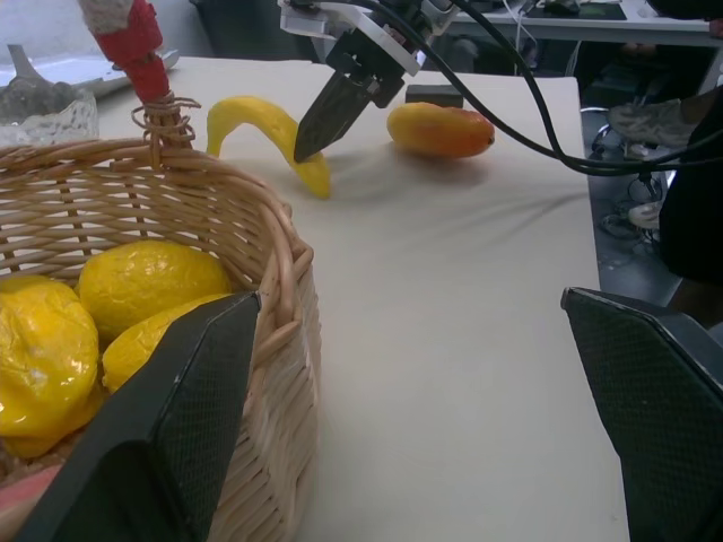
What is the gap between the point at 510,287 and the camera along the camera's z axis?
11.07 inches

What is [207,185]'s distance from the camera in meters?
0.222

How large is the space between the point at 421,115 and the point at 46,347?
333 millimetres

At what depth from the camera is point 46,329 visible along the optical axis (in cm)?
18.1

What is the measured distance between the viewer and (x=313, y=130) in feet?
1.146

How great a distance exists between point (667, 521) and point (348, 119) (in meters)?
0.330

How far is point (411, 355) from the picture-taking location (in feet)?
0.783

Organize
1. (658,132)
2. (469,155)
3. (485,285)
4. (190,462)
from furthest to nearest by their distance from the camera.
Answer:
(658,132)
(469,155)
(485,285)
(190,462)

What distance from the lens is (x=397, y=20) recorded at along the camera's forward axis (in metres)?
0.293

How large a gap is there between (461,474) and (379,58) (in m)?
0.276

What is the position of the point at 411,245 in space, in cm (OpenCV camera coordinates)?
(3.7, -2.0, 31.7)

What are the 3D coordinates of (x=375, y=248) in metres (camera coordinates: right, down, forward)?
(0.011, -0.017, 0.313)

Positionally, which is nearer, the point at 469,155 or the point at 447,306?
the point at 447,306

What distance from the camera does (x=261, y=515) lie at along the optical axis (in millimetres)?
140

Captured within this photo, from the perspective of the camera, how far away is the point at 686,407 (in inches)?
2.50

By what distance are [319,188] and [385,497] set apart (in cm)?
25.0

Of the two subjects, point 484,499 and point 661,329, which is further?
point 484,499

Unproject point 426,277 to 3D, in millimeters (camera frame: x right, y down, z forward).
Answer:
(43, 2, 290)

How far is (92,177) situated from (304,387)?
16.7 centimetres

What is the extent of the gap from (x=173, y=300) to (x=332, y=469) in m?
0.105

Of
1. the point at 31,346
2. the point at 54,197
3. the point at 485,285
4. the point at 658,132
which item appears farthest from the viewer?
the point at 658,132

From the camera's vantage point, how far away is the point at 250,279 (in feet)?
0.777

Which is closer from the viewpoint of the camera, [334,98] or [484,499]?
[484,499]
